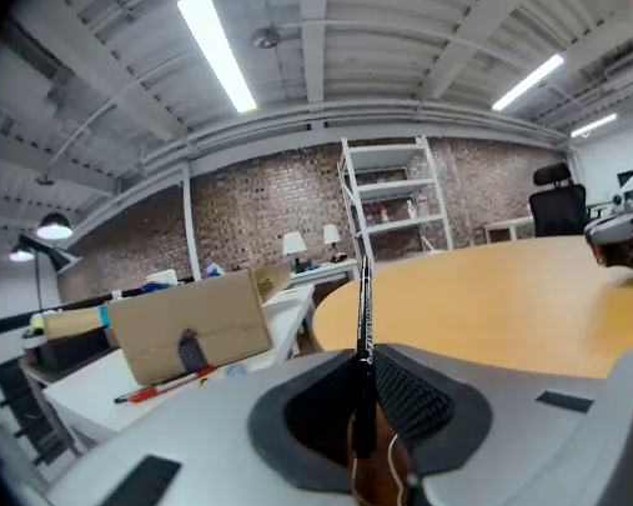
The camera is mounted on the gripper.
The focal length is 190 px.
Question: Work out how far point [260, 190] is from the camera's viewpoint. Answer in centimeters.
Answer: ~244.4 cm

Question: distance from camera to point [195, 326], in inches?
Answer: ~10.3 in

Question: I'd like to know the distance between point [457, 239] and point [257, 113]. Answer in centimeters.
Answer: ~326.7 cm

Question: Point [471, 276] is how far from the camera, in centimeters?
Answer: ~40.2 cm

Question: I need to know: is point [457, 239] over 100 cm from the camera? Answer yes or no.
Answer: Yes

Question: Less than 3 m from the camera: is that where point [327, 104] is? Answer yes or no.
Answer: Yes

